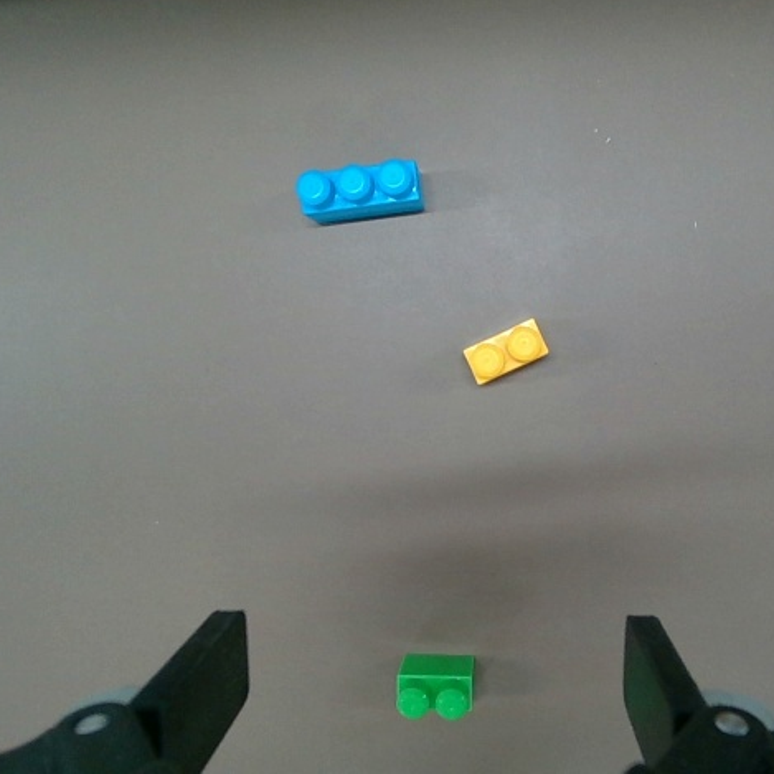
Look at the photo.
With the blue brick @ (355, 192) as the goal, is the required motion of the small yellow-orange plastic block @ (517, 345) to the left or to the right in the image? left
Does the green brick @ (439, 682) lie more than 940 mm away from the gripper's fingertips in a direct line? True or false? false
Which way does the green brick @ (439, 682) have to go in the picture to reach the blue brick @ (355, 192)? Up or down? up
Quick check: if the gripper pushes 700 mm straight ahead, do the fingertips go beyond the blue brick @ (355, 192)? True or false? true
